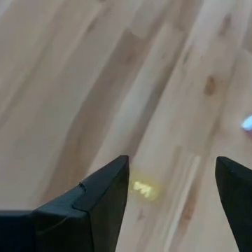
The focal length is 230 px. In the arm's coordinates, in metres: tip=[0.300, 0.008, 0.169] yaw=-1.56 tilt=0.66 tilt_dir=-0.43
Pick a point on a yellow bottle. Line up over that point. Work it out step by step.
Yellow bottle: pixel (144, 188)
Where the gripper would land: (117, 177)
Offset right in the image ≈ 0.034 m
Offset up in the image ≈ -0.012 m
Image right, in the arm's axes = (cos(yaw), sin(yaw)) = (cos(-1.56), sin(-1.56)) = (0.011, -1.000)
Image up, in the arm's axes = (-sin(yaw), cos(yaw)) = (1.000, 0.011)
Move = offset right · image right + offset up · image up = 0.034 · (0.011, -1.000) + (-0.012) · (1.000, 0.011) = (-0.012, -0.034) m
Target = tip + move = (0.300, 0.008) + (-0.012, -0.034) = (0.288, -0.026) m
Distance to move = √((-0.012)² + (-0.034)²) = 0.036 m
Lined up before moving (within 0.02 m)? 0.036 ≥ 0.02, so no
